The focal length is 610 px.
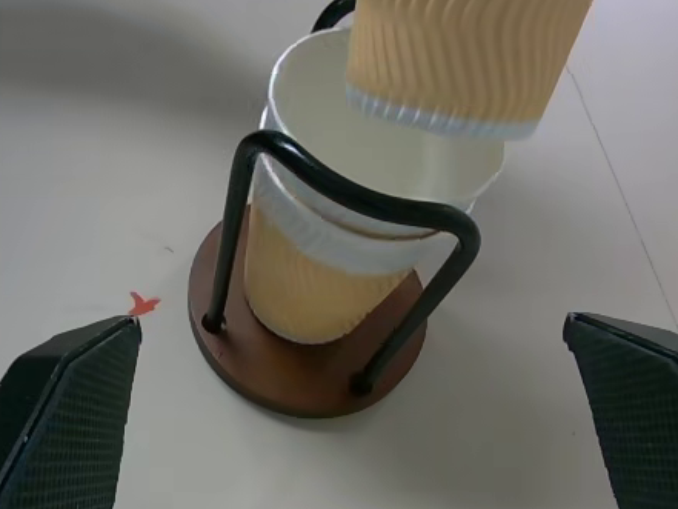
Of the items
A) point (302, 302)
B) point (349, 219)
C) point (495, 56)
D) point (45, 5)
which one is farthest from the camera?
point (45, 5)

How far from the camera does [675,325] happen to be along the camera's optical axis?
326 millimetres

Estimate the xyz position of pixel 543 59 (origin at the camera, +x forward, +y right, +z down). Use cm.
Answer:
(14.4, 4.7, -4.5)

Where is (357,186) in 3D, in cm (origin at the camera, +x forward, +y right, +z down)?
(15.0, 0.4, -1.6)

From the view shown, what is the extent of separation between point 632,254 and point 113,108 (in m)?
0.289

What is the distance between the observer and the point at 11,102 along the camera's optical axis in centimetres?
28.6

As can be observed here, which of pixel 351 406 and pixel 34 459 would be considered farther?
pixel 351 406

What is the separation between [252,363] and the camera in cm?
24.1

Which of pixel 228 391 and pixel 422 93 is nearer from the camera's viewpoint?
pixel 422 93

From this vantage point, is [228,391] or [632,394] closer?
[632,394]

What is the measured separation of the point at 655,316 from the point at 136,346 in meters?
0.301

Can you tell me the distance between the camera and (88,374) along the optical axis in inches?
3.00

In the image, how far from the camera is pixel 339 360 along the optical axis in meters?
0.253

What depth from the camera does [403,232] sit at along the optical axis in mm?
175

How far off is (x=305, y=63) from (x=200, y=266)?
0.106m

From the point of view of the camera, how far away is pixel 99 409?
80mm

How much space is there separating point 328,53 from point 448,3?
64 millimetres

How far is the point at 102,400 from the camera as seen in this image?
81mm

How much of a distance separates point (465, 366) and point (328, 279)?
10.5cm

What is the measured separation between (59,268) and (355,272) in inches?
5.32

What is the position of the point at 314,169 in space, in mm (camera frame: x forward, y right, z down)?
(150, -6, -21)

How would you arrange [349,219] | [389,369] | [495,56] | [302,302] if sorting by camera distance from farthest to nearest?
[389,369] > [302,302] > [349,219] > [495,56]

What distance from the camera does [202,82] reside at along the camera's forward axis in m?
0.327
